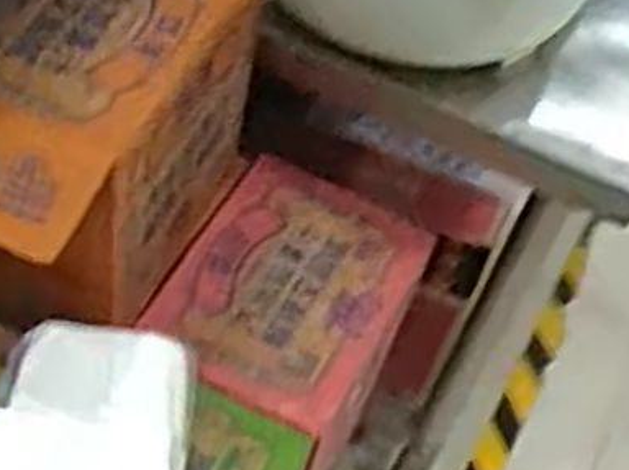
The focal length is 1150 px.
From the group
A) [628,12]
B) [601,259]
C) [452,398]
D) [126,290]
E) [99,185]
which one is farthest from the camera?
[601,259]

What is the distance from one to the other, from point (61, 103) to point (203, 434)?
0.987 feet

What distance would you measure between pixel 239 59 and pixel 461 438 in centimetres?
79.2

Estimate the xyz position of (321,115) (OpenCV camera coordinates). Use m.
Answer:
(0.007, -0.155, 1.531)

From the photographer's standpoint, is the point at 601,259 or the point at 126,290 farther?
the point at 601,259

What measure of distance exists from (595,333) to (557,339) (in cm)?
7.9

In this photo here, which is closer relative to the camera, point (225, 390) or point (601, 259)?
point (225, 390)

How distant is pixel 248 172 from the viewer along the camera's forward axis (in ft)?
3.74

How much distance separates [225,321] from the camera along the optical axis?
3.445 feet

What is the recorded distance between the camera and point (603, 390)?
1.80 metres

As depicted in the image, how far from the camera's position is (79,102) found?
830 millimetres

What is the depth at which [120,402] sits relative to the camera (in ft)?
2.92

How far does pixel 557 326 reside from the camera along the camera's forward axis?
1812mm

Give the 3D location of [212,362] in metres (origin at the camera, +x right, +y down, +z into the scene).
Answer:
(-0.089, 0.111, 0.992)

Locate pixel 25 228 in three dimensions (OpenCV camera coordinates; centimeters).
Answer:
(-19.9, -0.5, 77.8)

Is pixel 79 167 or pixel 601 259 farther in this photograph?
pixel 601 259

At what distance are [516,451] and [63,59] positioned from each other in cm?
98.7

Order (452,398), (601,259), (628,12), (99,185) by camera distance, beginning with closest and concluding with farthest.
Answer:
(99,185), (628,12), (452,398), (601,259)

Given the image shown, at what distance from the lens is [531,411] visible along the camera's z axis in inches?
66.18

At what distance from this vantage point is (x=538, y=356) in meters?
1.77

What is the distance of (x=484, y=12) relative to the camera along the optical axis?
0.99 m

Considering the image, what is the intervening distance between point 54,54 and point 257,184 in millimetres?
306

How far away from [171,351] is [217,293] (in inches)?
5.98
